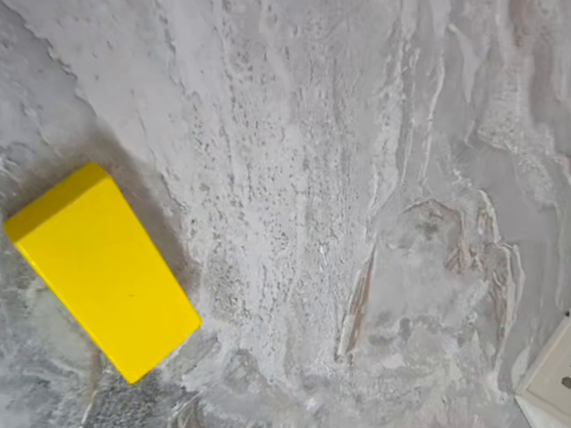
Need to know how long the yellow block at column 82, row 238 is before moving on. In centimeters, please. My estimate is 6.1 centimeters.
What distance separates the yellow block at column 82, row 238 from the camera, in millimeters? Depth: 163 millimeters.
